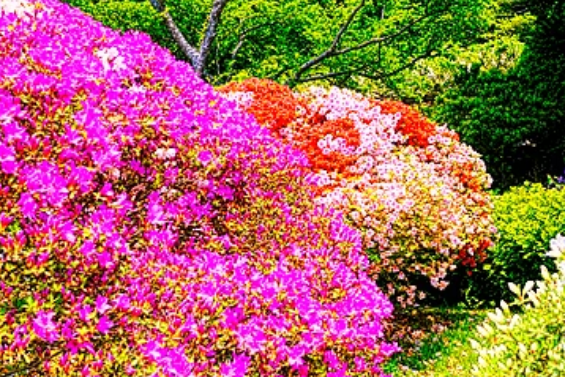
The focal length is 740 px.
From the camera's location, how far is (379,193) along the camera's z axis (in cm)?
738

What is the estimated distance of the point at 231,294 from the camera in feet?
10.2

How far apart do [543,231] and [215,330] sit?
5997 millimetres

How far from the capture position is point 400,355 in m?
7.21

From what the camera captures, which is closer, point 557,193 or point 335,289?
point 335,289

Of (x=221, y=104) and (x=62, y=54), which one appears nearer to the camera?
(x=62, y=54)

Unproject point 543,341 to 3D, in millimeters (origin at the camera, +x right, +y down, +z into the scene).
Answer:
(835, 489, 2362)

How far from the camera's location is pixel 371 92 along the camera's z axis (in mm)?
13968

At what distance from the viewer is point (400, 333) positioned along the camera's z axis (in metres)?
7.62

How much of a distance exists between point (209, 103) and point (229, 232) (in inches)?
30.2

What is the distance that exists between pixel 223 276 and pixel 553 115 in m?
10.8

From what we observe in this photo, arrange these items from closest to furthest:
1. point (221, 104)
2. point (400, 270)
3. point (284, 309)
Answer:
point (284, 309) → point (221, 104) → point (400, 270)

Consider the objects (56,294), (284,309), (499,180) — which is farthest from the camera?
(499,180)

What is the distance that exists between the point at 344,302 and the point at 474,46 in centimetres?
1081

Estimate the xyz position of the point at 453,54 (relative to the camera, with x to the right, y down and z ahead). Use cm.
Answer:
(304, -238, 1298)

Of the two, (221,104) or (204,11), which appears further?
(204,11)

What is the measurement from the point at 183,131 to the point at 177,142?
83 millimetres

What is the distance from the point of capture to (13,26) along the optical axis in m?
3.38

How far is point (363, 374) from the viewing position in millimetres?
3557

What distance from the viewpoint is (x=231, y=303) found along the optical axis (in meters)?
3.09

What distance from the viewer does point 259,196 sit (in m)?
4.03

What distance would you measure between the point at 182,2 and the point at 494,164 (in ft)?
21.7

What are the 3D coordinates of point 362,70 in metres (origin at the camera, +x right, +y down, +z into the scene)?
(1.47, -2.18, 13.51)
